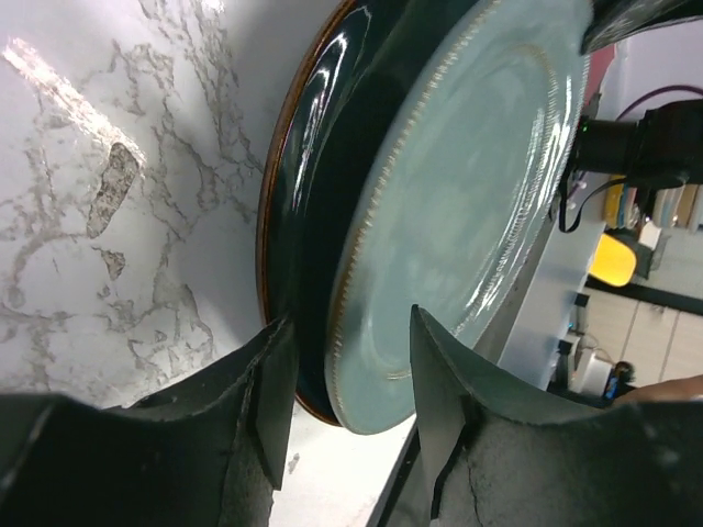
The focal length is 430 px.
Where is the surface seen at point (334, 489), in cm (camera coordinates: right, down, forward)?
(-1.5, 14.1, 26.9)

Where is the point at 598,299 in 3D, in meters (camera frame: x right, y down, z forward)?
(2.258, 0.322, 4.020)

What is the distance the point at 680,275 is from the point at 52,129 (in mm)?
4782

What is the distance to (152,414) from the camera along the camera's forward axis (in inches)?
2.52

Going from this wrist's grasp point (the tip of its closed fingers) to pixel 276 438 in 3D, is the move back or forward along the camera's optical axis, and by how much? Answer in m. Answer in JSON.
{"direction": "back", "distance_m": 0.044}

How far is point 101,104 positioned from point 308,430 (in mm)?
180

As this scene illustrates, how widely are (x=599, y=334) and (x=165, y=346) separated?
172.95 inches

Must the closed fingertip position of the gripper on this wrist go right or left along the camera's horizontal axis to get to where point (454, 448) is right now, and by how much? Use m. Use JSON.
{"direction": "right", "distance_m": 0.019}

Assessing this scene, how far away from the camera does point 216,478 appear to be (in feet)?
0.208

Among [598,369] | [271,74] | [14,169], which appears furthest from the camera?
[598,369]

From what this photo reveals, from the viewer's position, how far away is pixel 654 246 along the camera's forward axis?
3.496 meters

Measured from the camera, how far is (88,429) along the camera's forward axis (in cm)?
3.9

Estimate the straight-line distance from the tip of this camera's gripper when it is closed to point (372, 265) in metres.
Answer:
0.023

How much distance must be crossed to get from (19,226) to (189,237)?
1.86 inches

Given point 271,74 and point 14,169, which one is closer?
point 14,169

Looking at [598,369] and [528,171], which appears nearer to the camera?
[528,171]

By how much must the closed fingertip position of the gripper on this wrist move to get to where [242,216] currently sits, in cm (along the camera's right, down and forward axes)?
(-4.1, -3.6, 1.0)

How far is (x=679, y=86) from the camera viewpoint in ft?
2.338

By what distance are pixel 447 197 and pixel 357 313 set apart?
0.087m

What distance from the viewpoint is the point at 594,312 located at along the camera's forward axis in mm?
3973

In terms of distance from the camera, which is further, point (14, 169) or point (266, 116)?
point (266, 116)

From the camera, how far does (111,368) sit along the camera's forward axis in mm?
132

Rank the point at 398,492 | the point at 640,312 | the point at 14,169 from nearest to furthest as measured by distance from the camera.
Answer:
the point at 14,169
the point at 398,492
the point at 640,312

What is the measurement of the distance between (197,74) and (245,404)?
10.3 centimetres

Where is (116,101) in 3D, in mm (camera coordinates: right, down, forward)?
(-65, -44, 115)

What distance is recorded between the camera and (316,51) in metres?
0.129

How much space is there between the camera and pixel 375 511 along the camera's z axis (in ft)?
1.100
